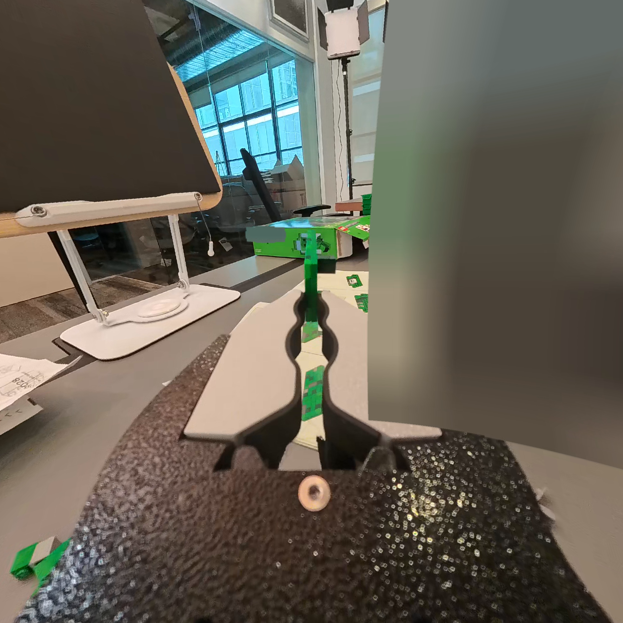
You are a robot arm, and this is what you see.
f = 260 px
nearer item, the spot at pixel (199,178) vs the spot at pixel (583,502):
the spot at pixel (583,502)
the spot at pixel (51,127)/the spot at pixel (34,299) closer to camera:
the spot at pixel (51,127)
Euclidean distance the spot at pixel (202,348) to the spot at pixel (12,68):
34.9 centimeters
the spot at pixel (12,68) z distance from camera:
27.1 centimeters
